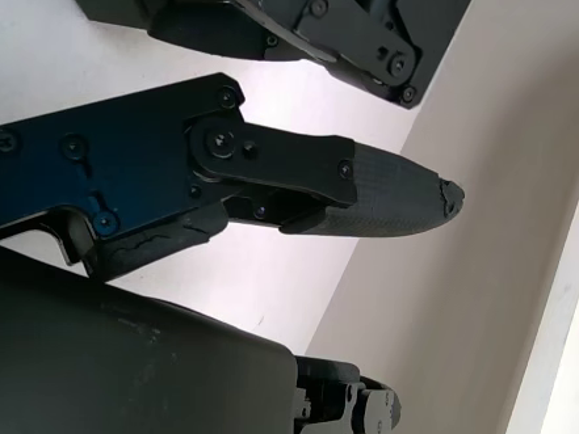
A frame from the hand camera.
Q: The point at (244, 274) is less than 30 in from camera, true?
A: Yes
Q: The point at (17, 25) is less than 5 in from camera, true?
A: No
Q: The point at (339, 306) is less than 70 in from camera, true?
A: Yes
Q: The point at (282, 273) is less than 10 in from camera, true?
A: No
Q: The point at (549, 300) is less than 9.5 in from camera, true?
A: No
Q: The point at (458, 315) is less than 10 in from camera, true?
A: No
